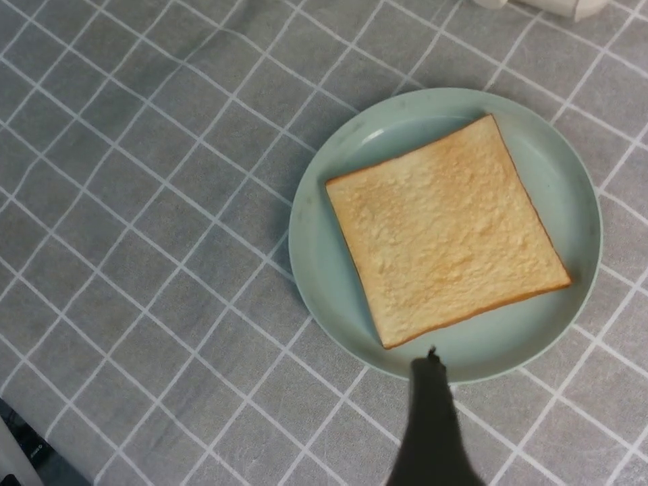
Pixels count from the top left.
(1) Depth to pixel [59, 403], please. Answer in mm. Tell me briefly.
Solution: Along the camera's viewing axis, pixel [59, 403] is 419 mm out.
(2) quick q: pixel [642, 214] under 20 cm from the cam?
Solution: nope
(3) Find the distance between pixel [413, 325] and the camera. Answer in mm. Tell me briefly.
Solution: From the viewpoint of this photo, pixel [413, 325] is 367 mm away.
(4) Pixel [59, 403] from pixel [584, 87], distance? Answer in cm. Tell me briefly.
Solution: The distance separating pixel [59, 403] and pixel [584, 87] is roughly 40.9 cm.
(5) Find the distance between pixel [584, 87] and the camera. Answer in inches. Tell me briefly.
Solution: Looking through the camera, pixel [584, 87] is about 15.8 in away.
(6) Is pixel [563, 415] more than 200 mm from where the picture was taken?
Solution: yep
